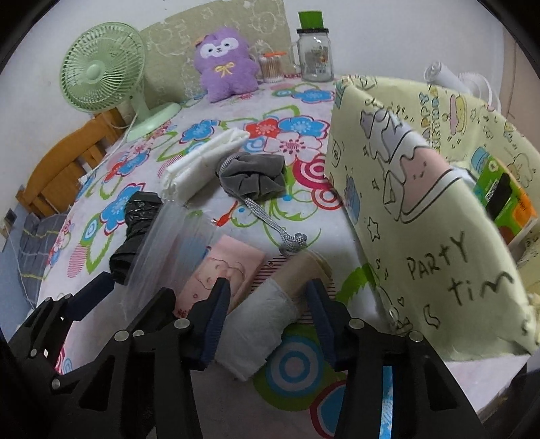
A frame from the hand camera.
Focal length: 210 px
Prompt: Hey, which is nearer the camera, the surface at column 145, row 329 or the surface at column 267, row 140?
Response: surface at column 145, row 329

Prompt: Would you say the surface at column 325, row 338 or the surface at column 167, row 81 is farther from the camera?
Response: surface at column 167, row 81

Prompt: What depth would a depth sensor at the camera report for the surface at column 405, row 224, in mm? A rough figure will do.
Response: 70

Prompt: What's the z-distance of the surface at column 178, row 190 from the camera, in mm? A rough figure will do.
Response: 156

